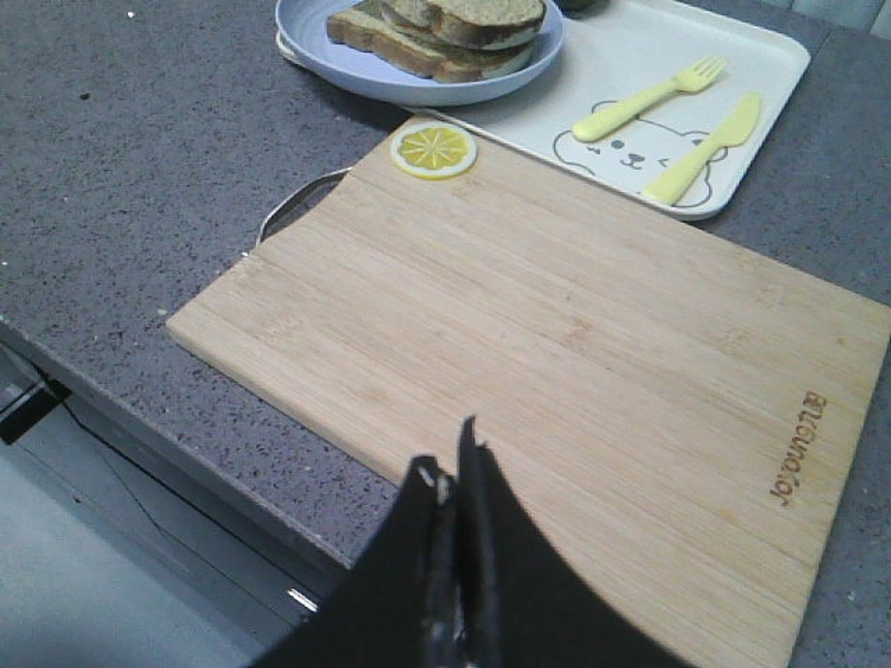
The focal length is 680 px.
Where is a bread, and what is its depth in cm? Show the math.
Location: (471, 24)
Edges: (394, 25), (540, 25)
Span in the image = 540 − 394 = 146 px
Actual span ≈ 10.8 cm
Distance = focal length × actual span / span in the image = 680 × 10.8 / 146 = 50.3 cm
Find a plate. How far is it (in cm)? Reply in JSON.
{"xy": [354, 70], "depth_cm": 52.8}
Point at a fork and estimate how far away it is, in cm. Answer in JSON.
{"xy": [694, 77], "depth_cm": 54.6}
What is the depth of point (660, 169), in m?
0.483
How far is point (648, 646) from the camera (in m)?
0.063
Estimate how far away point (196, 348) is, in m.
0.365
